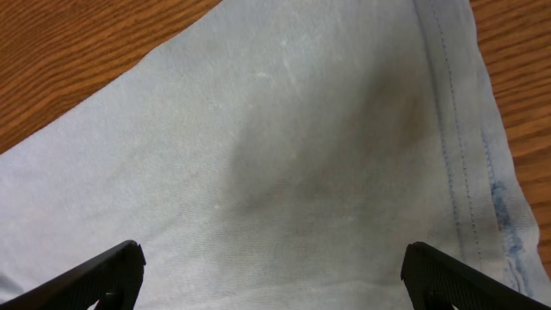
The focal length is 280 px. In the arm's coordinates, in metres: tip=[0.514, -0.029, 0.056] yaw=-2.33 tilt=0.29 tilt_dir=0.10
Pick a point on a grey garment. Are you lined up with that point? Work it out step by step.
Grey garment: at (289, 149)
Going straight down, the gripper lands at: (297, 193)
Gap right in the image ≈ -0.005 m
Gap up in the image ≈ 0.024 m
Image right, in the arm's axes = (cos(yaw), sin(yaw)) = (cos(-2.33), sin(-2.33)) = (-0.688, -0.725)
Image up, in the arm's axes = (-sin(yaw), cos(yaw)) = (0.725, -0.688)
Move = gap right × image right + gap up × image up = -0.005 × (-0.688, -0.725) + 0.024 × (0.725, -0.688) = (0.021, -0.013) m
New position = tip + move = (0.514, -0.029) + (0.021, -0.013) = (0.535, -0.042) m
Distance to move = √(0.021² + (-0.013)²) = 0.025 m
Lined up (within 0.02 m)? 0.025 ≥ 0.02, so no
